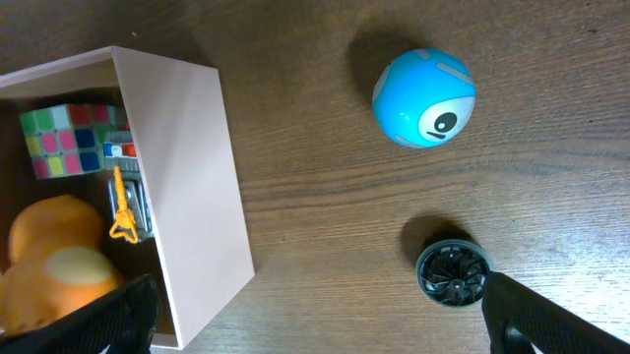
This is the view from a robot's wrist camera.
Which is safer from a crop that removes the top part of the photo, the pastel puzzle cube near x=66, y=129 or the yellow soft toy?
The yellow soft toy
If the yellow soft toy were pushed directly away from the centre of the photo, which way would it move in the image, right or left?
Left
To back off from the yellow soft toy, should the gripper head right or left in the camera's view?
Right
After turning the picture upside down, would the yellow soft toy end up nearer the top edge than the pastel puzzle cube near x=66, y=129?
Yes
